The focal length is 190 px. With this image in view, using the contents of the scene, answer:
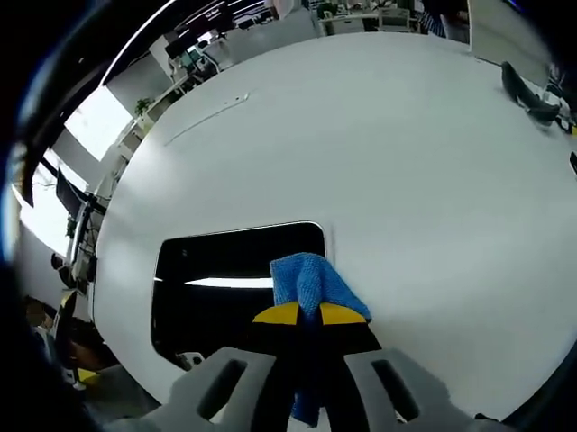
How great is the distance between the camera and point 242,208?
0.629 feet

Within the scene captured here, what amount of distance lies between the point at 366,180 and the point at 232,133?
23.2 cm

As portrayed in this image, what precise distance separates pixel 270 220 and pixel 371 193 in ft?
0.309

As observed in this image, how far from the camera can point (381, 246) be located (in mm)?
134

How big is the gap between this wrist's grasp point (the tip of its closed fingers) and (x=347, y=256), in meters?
0.039

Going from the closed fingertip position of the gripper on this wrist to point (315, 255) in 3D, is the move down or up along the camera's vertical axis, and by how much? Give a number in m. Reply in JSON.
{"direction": "up", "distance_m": 0.032}

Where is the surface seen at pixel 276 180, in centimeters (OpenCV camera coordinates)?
(-2.2, -4.0, 19.4)

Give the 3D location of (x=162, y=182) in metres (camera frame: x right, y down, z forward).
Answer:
(-0.263, -0.072, 0.298)

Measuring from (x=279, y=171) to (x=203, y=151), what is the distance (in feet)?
0.586

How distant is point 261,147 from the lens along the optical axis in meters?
0.231

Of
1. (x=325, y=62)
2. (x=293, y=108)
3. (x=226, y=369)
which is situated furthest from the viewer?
(x=325, y=62)

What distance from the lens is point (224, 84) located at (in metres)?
0.498

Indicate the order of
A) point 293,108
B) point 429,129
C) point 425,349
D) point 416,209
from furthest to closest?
point 293,108 > point 429,129 > point 416,209 > point 425,349

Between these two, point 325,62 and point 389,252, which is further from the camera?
point 325,62

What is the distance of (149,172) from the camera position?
0.361 metres

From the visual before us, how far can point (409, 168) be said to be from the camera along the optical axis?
0.155m

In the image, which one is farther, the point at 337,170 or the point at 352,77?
the point at 352,77

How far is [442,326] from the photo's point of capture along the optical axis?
92 mm

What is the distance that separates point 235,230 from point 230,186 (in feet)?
0.213

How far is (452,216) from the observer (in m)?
0.123

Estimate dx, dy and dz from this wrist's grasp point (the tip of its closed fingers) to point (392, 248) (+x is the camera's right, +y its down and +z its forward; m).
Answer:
(0.060, -0.033, 0.002)

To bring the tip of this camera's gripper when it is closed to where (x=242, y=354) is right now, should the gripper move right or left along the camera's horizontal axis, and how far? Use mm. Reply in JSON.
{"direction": "left", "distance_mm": 33}

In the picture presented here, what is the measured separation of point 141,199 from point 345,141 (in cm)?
41.9

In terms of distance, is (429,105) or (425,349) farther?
(429,105)

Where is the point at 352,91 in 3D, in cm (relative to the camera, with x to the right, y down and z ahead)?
(8.6, -20.3, 24.3)

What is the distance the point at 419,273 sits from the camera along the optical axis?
11.5cm

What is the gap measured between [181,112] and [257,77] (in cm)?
33.0
